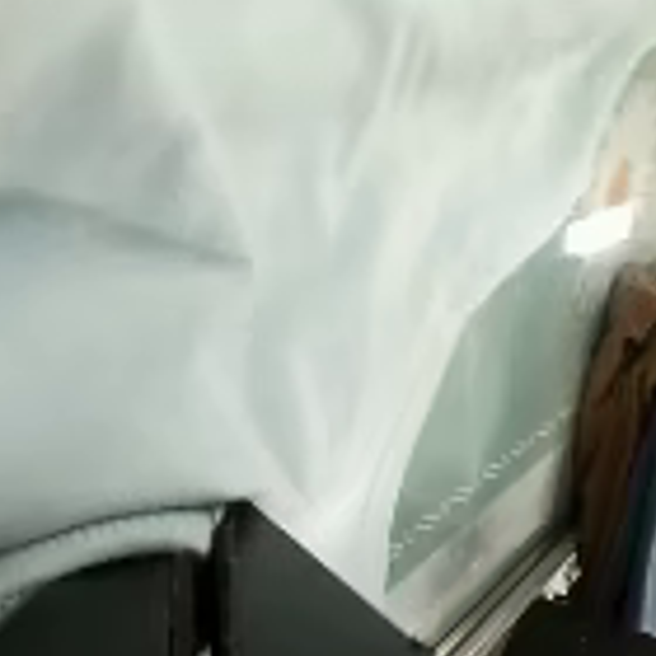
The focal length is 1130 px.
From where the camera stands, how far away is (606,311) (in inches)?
24.71

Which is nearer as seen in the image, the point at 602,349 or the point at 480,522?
the point at 480,522

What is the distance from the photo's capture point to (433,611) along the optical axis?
1.635ft

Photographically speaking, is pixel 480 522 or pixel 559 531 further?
pixel 559 531

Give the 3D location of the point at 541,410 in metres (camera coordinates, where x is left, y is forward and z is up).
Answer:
(-0.105, 0.568, -0.041)

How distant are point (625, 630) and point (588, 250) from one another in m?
0.186

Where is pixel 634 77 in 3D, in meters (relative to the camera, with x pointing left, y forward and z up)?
(-0.148, 0.565, 0.121)

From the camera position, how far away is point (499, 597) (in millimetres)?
563

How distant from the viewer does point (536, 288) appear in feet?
1.699

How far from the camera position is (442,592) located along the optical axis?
1.655 ft

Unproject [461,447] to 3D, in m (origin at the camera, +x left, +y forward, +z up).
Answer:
(-0.056, 0.481, -0.050)

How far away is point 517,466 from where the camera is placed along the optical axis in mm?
555

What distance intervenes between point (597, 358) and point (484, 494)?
0.462 ft

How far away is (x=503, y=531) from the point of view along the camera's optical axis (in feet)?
1.837

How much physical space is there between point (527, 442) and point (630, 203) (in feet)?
0.490

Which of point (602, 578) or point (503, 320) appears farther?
point (602, 578)

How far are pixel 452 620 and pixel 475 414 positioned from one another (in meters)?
0.105

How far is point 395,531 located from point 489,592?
0.144 metres

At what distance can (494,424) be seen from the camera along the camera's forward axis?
1.680ft

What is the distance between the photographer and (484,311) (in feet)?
1.533

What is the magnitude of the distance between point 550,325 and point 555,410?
60mm
